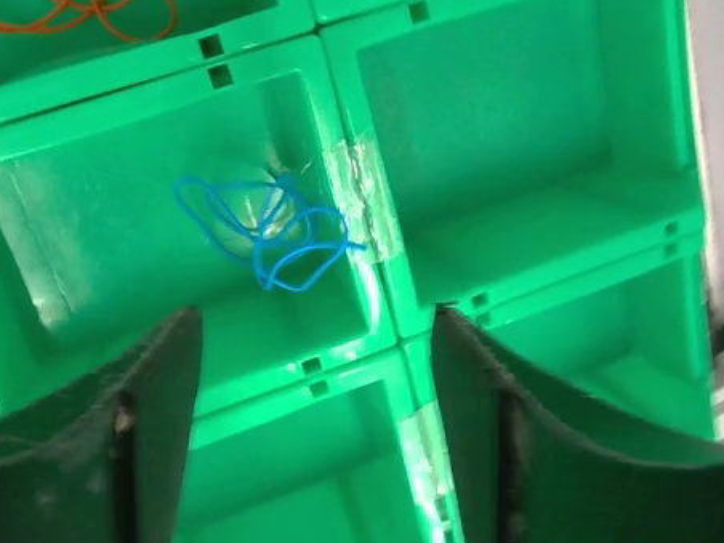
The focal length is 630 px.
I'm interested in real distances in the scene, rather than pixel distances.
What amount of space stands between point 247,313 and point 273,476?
11.0 cm

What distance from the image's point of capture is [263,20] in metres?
0.19

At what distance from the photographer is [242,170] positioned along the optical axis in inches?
11.19

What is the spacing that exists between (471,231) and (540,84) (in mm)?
84

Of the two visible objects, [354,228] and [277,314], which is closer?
[354,228]

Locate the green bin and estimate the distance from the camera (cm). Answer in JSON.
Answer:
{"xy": [295, 40], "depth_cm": 19.9}

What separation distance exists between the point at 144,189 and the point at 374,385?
0.13m

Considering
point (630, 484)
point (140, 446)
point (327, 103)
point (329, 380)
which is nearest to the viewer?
point (630, 484)

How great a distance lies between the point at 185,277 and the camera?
293 mm

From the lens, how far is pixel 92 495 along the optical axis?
0.08 meters

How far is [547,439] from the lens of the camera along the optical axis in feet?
0.26

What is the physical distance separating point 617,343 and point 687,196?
5.02 inches

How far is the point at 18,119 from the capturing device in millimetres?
184

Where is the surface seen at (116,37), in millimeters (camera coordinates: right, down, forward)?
(-101, -96, 247)

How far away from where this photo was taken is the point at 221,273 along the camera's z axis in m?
0.30

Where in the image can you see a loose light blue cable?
(271, 233)

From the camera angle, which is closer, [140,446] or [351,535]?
[140,446]

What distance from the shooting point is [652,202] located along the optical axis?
0.28m

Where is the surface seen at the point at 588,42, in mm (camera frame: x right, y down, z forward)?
(113, -114, 312)
